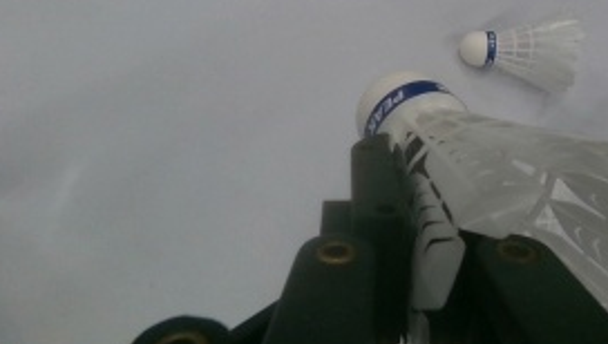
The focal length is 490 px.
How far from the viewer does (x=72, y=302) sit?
25.1cm

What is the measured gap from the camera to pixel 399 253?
79 mm

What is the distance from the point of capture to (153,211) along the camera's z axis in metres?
0.273

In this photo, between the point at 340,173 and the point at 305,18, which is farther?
the point at 305,18

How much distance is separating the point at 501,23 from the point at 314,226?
0.777 ft

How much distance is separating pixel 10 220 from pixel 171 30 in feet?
0.459

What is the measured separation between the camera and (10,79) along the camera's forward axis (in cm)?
27.9

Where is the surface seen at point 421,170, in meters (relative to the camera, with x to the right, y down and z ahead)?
(0.023, 0.000, 0.094)

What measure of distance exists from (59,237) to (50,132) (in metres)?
0.058

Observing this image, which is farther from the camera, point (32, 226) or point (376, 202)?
point (32, 226)

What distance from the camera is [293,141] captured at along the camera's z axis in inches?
11.98

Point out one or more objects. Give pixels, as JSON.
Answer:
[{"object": "held shuttlecock", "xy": [501, 179]}]

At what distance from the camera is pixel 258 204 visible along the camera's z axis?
0.940ft

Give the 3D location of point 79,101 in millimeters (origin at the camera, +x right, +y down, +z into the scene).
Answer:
(-125, -40, 283)

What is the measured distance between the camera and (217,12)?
0.322m

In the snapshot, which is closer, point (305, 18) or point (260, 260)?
point (260, 260)

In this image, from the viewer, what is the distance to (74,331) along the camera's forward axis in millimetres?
247

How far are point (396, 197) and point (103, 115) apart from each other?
242 mm
